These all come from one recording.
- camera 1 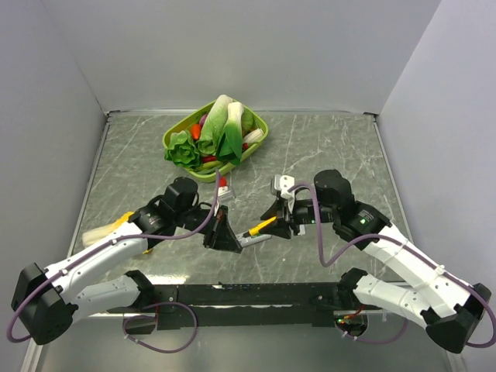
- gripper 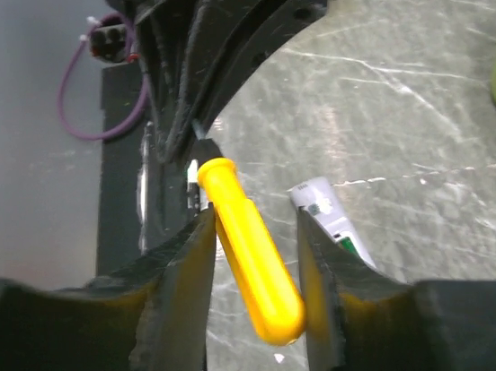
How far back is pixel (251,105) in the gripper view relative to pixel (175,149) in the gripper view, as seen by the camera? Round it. Approx. 0.25m
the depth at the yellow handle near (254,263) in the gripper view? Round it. Approx. 0.12m
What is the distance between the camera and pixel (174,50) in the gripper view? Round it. Approx. 0.19m
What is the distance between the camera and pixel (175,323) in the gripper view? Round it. Approx. 0.08m
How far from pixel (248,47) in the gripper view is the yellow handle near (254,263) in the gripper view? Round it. Approx. 0.10m
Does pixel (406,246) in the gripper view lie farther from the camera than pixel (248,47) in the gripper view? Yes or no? Yes
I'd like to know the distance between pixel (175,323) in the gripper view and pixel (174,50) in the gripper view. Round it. Approx. 0.15m
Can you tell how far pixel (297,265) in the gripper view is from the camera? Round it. Approx. 0.38m
